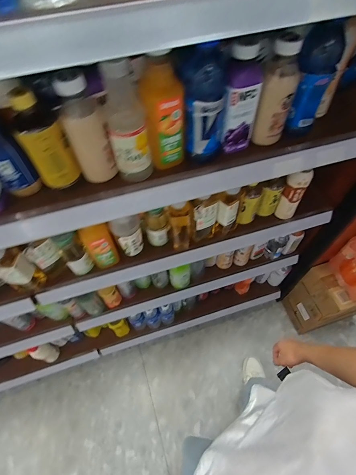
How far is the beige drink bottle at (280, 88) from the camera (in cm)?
48.2
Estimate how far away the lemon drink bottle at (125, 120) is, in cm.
43.7
